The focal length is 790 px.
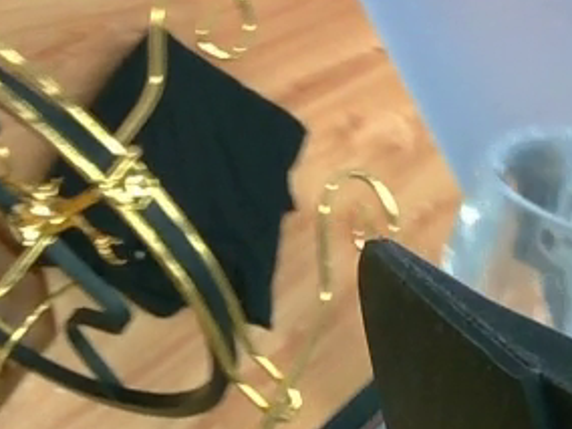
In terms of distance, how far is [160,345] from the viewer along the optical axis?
601 millimetres

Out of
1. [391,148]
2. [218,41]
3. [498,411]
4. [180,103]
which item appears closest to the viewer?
[498,411]

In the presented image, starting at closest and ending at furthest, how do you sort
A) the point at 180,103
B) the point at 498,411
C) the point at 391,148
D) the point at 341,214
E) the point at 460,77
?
the point at 498,411
the point at 180,103
the point at 341,214
the point at 391,148
the point at 460,77

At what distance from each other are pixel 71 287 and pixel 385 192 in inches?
14.19

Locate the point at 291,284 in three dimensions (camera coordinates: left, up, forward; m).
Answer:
(-0.002, -0.060, 0.701)

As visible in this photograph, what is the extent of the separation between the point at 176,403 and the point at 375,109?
494 millimetres

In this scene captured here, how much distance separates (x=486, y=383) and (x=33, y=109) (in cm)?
20.9

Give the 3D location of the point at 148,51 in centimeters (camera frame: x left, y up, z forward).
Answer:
(10.8, 12.8, 60.0)

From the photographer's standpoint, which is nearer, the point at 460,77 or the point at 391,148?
the point at 391,148

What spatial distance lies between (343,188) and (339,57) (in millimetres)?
142

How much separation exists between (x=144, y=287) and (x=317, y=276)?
0.192m

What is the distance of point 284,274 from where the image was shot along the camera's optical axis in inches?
27.47

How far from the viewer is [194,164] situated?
605mm

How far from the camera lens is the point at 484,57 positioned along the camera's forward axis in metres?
0.867

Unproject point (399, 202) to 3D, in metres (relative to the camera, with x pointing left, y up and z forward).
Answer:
(-0.111, 0.014, 0.820)

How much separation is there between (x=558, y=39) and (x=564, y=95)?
59mm

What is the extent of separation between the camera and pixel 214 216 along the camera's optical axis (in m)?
0.614

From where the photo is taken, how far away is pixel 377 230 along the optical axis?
78.5 cm

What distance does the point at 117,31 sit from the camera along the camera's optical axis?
64.1cm

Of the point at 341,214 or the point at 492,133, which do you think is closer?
the point at 341,214

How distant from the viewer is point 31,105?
0.860 feet

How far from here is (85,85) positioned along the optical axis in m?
0.608

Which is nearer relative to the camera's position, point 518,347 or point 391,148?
point 518,347
